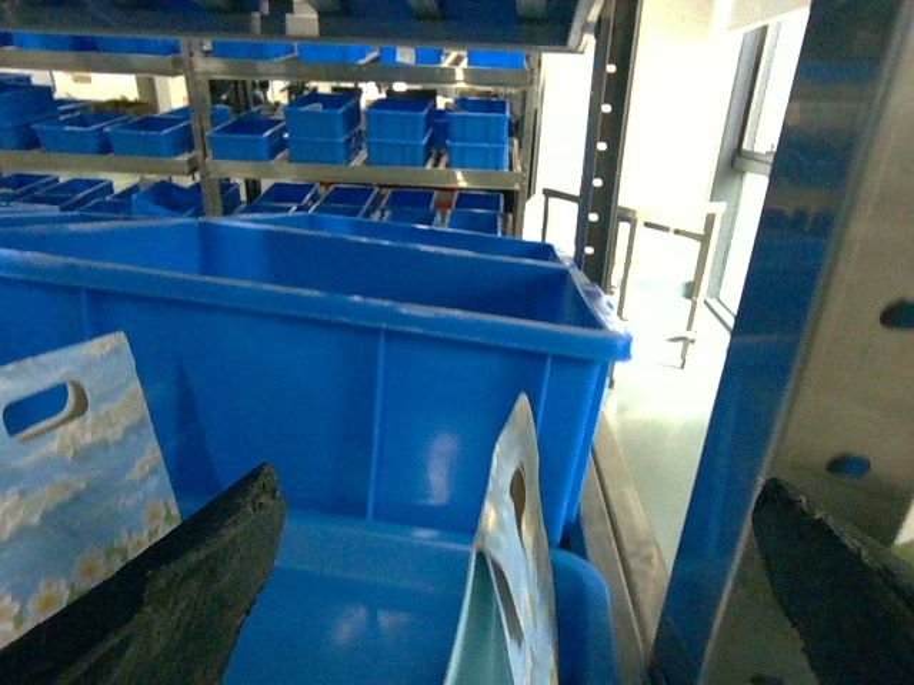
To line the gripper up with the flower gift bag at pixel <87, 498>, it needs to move 0.193 meters left.
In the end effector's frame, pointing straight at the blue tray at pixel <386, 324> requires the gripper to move down.
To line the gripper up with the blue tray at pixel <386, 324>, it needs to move 0.060 meters left.
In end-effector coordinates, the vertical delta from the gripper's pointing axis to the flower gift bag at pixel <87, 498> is 0.126 meters down.
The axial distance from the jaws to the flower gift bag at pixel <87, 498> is 0.120 meters.
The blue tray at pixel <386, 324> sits 0.328 meters from the camera.
